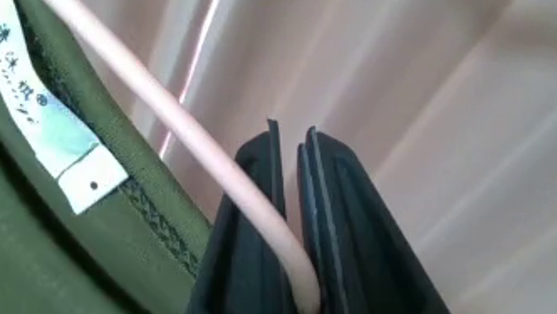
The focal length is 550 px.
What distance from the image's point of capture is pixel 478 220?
597 millimetres

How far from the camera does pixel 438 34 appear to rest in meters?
0.520

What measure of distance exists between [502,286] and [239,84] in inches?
14.95

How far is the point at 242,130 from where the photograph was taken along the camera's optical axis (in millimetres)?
698

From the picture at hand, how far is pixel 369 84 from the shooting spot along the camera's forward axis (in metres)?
0.580

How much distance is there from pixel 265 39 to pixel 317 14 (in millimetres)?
63

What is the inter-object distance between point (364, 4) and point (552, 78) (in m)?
0.184

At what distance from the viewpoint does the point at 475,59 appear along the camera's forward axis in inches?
20.25

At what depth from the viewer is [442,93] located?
21.50 inches

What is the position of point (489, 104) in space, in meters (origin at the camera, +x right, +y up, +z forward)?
(0.200, 0.049, 0.529)

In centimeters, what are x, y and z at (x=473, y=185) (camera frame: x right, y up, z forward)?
(20.5, -3.0, 57.9)

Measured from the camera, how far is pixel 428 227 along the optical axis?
24.81 inches

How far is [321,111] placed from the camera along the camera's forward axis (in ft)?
2.052

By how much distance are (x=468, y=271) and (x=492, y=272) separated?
0.026 m

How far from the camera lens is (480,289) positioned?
2.100 feet

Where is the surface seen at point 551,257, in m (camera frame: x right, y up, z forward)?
(0.284, -0.106, 0.574)
